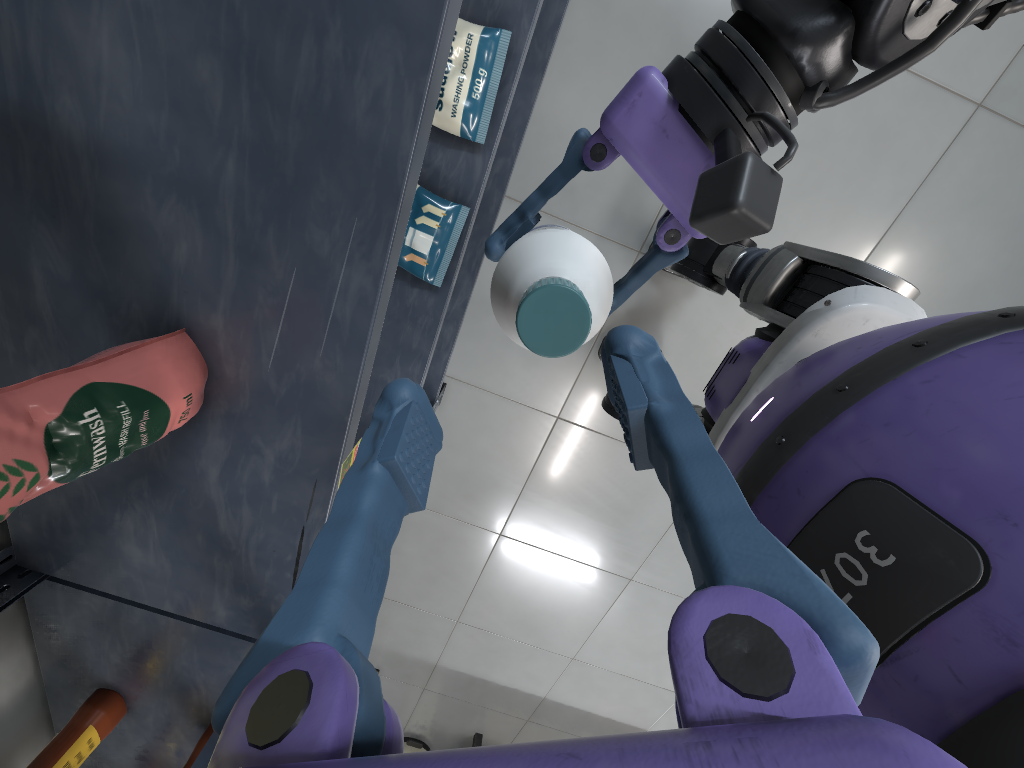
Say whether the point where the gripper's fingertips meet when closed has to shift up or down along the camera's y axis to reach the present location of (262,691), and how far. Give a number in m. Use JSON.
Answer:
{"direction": "down", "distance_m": 0.043}

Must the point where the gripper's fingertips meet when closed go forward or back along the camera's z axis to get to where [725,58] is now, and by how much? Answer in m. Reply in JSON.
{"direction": "forward", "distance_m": 0.035}

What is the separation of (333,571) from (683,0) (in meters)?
1.347

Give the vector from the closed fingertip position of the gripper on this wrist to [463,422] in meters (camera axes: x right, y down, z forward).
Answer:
(-0.179, 0.139, 1.299)

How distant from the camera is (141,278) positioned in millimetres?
361

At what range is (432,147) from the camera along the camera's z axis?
636mm

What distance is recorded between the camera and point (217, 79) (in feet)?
0.964

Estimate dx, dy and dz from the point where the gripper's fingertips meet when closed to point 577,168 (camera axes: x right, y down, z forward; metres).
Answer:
(0.036, -0.128, 0.091)

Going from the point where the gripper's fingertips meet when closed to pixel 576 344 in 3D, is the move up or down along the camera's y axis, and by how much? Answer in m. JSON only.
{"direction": "up", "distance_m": 0.019}

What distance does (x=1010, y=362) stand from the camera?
0.252m

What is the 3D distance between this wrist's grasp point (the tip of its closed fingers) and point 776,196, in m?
0.126

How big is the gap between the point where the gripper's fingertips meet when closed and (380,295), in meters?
0.261

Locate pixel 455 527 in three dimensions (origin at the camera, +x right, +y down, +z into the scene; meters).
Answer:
(-0.237, 0.602, 1.641)

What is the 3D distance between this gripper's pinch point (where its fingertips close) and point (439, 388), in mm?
1125

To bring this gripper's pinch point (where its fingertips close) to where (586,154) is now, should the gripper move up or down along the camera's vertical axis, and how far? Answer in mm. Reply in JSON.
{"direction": "up", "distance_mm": 131}

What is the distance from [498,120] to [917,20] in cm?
56.7

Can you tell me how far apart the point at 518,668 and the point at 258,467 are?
2.078 m

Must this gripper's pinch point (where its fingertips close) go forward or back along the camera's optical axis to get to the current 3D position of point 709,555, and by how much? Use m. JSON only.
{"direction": "back", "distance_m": 0.074}

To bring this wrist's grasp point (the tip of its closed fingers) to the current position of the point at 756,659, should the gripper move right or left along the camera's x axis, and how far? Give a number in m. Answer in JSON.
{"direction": "right", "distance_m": 0.027}

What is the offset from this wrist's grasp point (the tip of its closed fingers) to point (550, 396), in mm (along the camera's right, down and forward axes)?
(133, 41, 1231)
